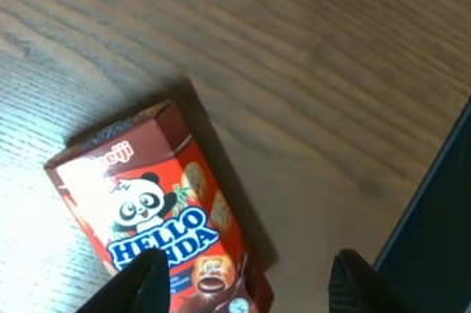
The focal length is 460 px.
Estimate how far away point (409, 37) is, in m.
0.286
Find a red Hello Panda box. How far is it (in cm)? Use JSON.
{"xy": [132, 178], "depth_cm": 23.7}
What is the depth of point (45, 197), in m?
0.274
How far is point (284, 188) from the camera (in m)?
0.296
